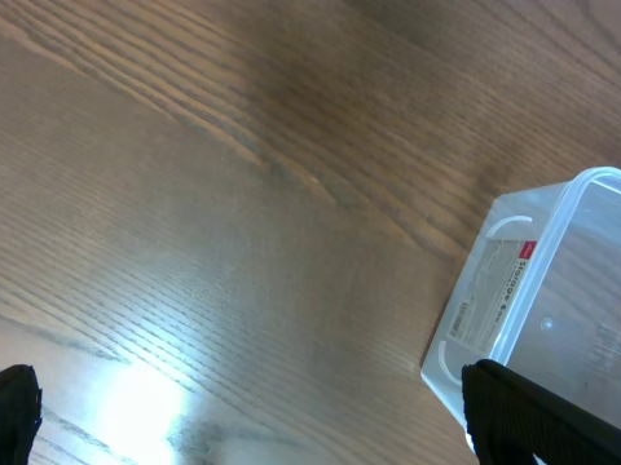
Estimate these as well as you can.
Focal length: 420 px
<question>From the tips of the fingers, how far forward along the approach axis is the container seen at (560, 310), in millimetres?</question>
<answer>210</answer>
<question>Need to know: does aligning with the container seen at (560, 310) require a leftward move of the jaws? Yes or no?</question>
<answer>No</answer>
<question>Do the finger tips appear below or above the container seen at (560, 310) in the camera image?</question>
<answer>Below</answer>
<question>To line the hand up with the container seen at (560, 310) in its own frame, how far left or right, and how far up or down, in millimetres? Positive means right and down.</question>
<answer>243, 136</answer>
